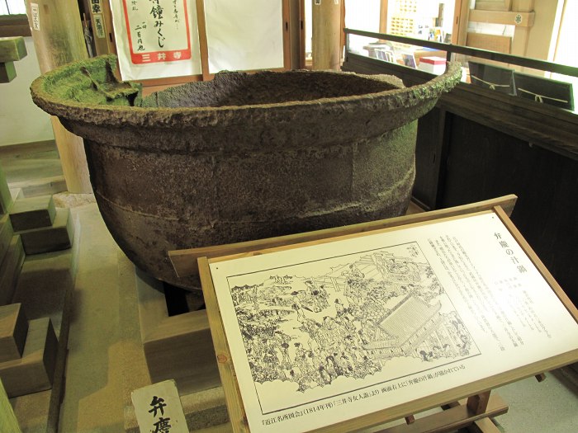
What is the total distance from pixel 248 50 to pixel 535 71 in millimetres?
2193

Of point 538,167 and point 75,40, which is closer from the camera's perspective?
point 538,167

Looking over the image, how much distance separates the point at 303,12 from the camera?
3.99 metres

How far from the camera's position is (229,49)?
12.5 feet

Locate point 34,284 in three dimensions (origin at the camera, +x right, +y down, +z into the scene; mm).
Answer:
(-1303, 351, 2402)

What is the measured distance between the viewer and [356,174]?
4.71 ft

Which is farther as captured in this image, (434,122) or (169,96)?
(434,122)

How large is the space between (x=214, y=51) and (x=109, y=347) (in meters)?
2.52

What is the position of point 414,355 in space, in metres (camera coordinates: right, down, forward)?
(0.29, 0.33, 1.11)

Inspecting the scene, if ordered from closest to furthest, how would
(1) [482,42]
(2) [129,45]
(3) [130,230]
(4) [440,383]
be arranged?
(4) [440,383], (3) [130,230], (2) [129,45], (1) [482,42]

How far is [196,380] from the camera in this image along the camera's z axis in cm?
173

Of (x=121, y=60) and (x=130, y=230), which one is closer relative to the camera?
(x=130, y=230)

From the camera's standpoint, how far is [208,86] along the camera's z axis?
7.84 ft

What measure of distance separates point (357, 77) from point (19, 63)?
3502 mm

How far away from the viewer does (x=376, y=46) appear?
3.70 m

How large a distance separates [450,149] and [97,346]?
2.23 meters

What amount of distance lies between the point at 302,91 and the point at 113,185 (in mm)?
1228

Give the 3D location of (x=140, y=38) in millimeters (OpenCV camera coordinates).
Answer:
(-1107, -1332, 3508)

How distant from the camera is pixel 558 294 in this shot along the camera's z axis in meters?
1.26

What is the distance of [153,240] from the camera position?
5.01 ft

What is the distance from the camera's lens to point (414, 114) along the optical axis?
142 centimetres

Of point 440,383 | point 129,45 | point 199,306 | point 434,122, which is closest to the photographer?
point 440,383

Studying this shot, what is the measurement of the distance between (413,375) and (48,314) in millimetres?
1797
